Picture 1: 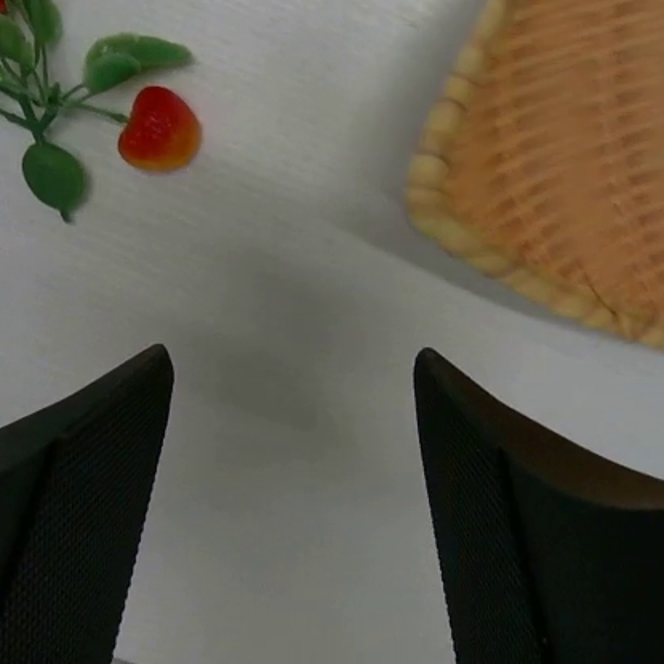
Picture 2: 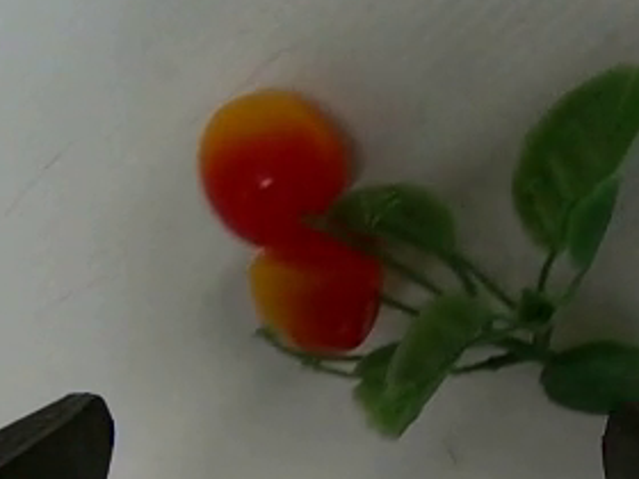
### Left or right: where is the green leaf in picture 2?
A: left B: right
B

